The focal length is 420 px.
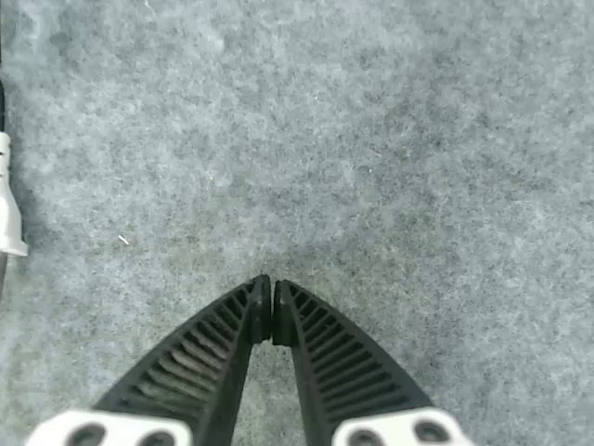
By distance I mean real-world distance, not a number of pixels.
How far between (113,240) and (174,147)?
0.119ft

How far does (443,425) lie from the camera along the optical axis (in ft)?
0.24

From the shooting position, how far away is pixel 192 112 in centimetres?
14.2

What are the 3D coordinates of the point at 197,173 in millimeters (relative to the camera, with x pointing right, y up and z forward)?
(-37, 17, 141)

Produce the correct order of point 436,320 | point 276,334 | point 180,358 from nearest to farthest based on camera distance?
point 180,358, point 276,334, point 436,320

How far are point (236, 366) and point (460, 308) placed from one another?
84 mm

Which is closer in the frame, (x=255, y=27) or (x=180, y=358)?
(x=180, y=358)

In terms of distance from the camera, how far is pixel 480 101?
153mm

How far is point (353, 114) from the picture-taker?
148 millimetres

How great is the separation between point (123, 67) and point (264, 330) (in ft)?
0.33

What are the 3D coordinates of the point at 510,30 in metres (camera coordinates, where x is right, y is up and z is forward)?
(0.076, 0.072, 0.157)

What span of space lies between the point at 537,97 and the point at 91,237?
16.4cm

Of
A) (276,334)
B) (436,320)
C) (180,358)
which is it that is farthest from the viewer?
(436,320)

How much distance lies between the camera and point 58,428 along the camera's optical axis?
0.226 feet

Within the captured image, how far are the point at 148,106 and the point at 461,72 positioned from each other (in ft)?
0.37

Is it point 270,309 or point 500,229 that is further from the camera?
point 500,229

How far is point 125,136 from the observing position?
5.50 inches

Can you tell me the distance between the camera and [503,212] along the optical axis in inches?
5.89

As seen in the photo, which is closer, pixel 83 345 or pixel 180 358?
pixel 180 358

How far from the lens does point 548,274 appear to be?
14.9 cm

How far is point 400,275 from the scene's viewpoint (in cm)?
14.4

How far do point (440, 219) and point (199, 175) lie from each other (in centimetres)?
8.5

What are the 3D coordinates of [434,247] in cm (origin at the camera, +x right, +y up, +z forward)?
(4.5, -0.8, 14.6)
